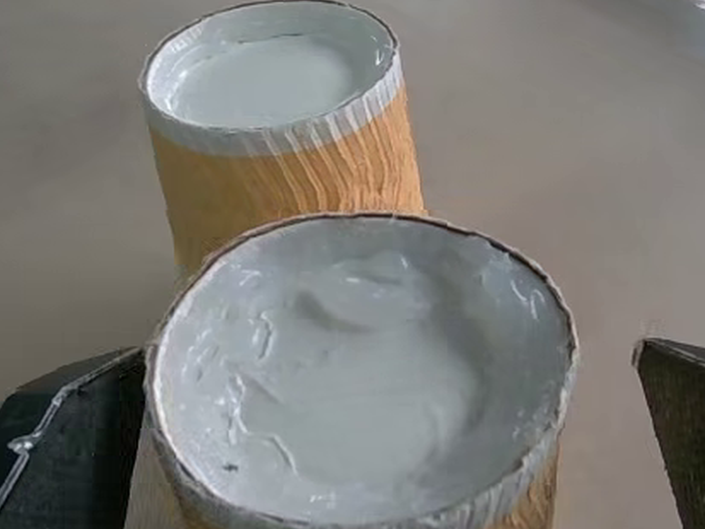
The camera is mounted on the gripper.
How far does the camera sit from point column 320, row 384, in millimetres? Answer: about 81 mm
Give an estimate of the distance between point column 381, row 476 and point column 320, row 384. I need it in millimetres. Answer: about 15 mm
What depth does the camera see point column 381, row 476 at, in millimetres? Answer: about 70 mm
Find the distance between point column 475, row 401 and the camera. I need it in millimetres. Answer: about 78 mm
How far into the scene is point column 345, row 447, counting from the camera, in millimetres? Answer: about 74 mm
